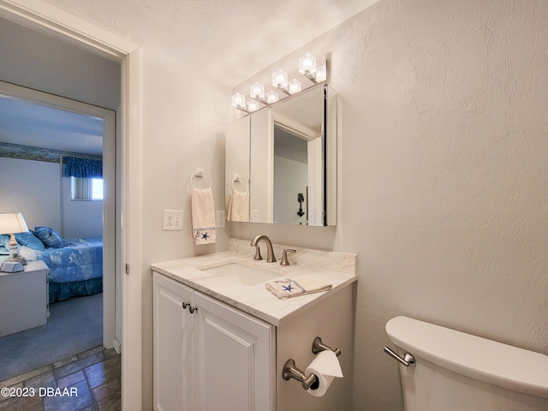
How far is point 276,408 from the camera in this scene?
26.7 inches

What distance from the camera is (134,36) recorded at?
3.98 feet

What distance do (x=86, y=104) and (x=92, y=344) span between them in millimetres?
2088

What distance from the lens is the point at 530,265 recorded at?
725 millimetres

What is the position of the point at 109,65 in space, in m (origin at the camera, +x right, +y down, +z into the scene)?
(-1.09, -0.93, 1.52)

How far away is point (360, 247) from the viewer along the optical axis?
1.10 m

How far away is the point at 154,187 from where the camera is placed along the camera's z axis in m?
1.29

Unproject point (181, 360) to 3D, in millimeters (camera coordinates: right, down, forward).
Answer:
(-417, 704, 1034)

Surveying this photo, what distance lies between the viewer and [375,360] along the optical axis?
1.05m

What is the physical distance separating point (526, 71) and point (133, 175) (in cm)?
165

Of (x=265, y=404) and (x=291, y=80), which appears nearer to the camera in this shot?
(x=265, y=404)

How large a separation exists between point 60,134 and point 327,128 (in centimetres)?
440

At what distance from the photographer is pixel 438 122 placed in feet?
2.91

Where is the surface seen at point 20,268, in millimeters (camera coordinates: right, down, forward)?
(-2523, 628, 2275)

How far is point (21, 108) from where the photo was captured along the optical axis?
103 inches

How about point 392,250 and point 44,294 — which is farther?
point 44,294

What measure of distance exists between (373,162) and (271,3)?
0.87m

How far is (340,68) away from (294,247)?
0.99m

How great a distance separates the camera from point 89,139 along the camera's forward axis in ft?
12.8

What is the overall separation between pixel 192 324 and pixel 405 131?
1.23 meters

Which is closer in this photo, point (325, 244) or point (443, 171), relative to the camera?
point (443, 171)

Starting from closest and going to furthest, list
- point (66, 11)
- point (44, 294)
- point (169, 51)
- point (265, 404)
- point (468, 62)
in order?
point (265, 404) < point (468, 62) < point (66, 11) < point (169, 51) < point (44, 294)

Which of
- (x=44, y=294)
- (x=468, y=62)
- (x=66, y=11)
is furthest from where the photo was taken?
(x=44, y=294)
